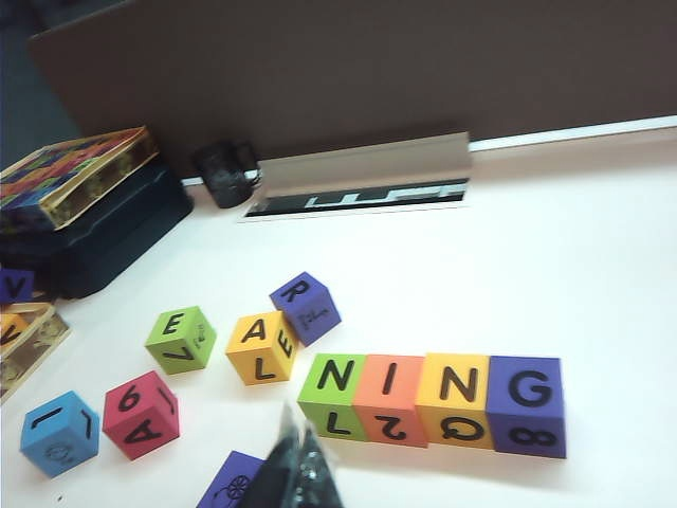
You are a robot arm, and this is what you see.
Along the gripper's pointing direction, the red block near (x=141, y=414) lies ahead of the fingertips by 24.6cm.
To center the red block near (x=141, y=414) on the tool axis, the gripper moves 19.0cm to the left and 29.0cm down.
